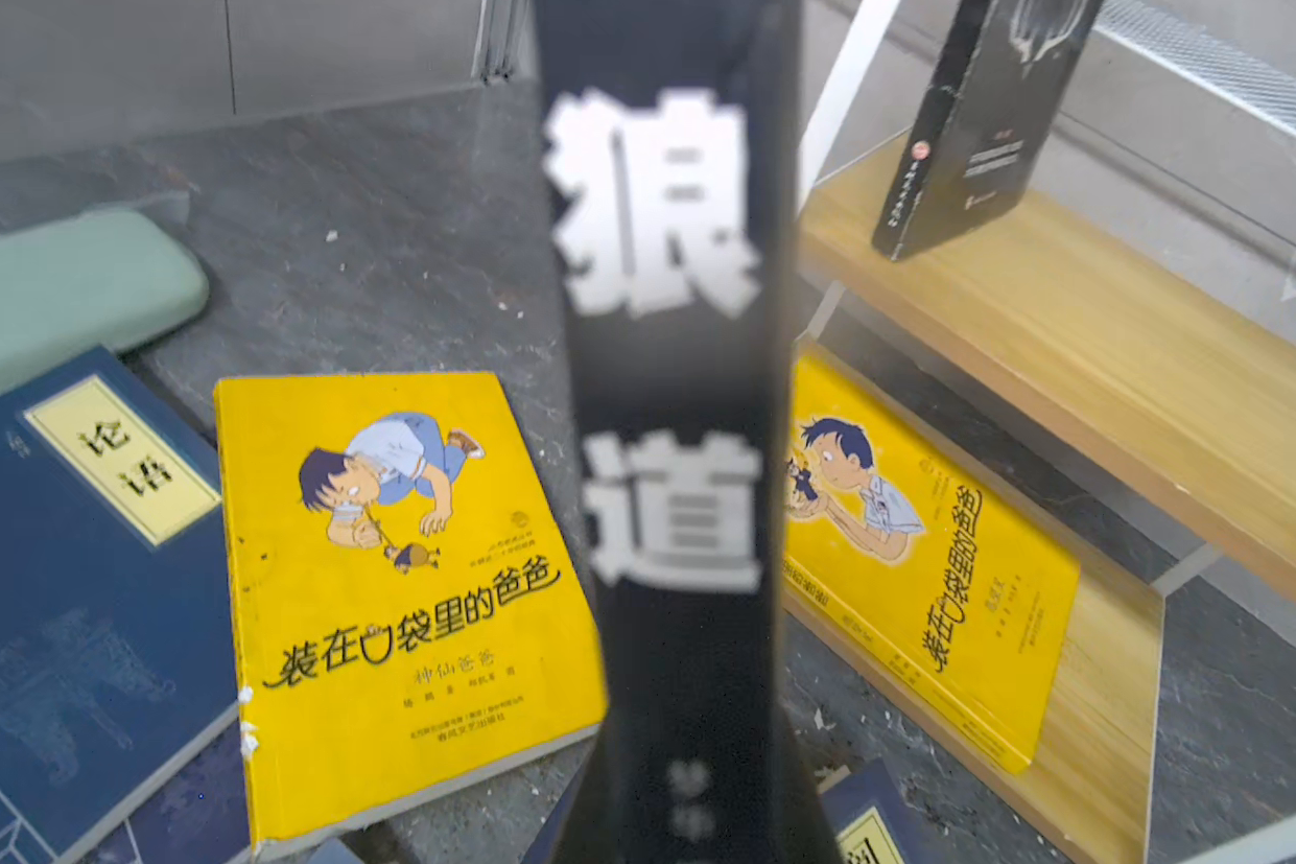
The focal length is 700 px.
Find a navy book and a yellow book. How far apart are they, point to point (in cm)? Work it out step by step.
Navy book: pixel (0, 573), depth ~ 27.7 cm
Yellow book: pixel (418, 659), depth ~ 29.3 cm
Offset across the image ~ 16.3 cm
Depth offset = 29.3 - 27.7 = 1.6 cm
Straight-line distance = sqrt(offset across the image**2 + depth offset**2) = sqrt(16.3**2 + 1.6**2) = 16.4 cm
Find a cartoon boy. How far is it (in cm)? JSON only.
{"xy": [397, 459], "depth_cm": 36.5}
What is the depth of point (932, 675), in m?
0.344
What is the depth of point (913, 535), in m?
0.406
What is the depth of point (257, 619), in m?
0.278
